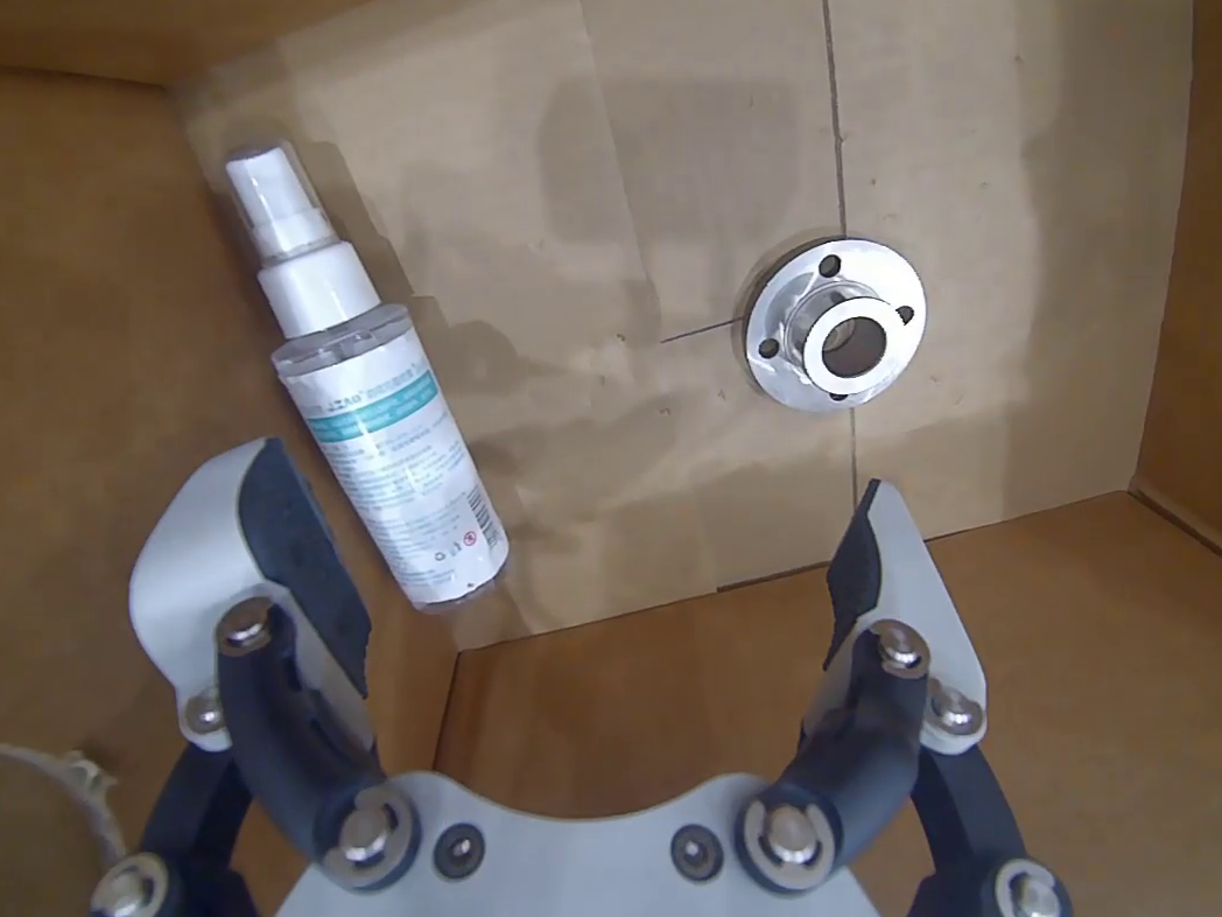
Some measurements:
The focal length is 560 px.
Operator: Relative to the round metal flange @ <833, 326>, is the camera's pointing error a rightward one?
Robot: No
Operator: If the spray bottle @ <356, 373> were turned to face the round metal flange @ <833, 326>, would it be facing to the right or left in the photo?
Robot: Right
